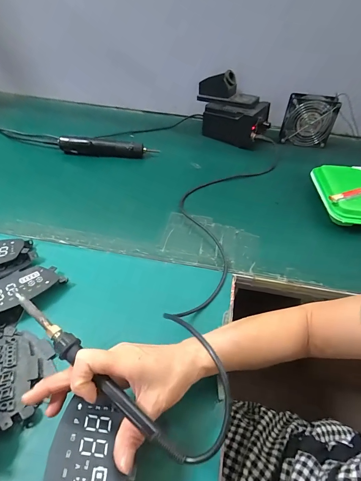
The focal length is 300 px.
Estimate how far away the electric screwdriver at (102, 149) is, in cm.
70.8
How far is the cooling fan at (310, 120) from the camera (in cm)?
75.8
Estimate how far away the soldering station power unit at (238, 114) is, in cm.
77.4
